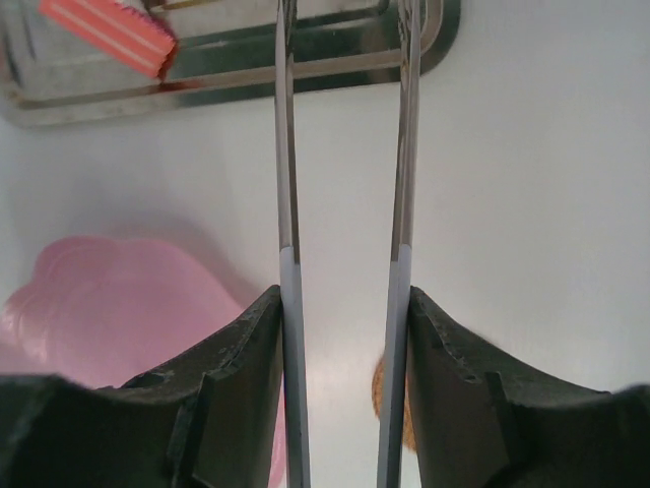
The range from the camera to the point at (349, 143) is 0.28m.
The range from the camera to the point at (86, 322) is 0.37m.
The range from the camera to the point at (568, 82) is 0.23m.
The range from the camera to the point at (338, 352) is 0.31m.
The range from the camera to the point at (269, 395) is 0.11m.
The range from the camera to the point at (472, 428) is 0.06m.
